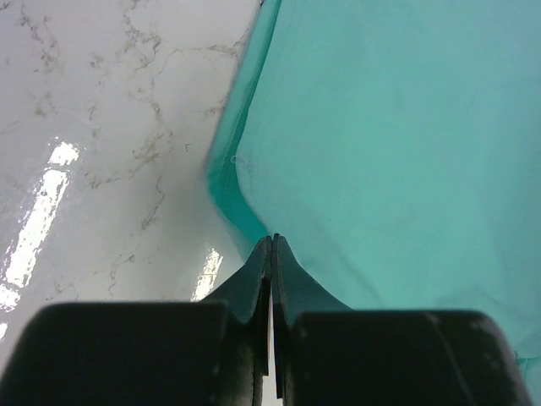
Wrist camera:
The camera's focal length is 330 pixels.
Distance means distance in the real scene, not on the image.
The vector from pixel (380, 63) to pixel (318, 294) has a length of 20.1 centimeters.
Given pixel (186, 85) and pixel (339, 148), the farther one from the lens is pixel (339, 148).
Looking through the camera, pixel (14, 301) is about 15.2 centimeters away.
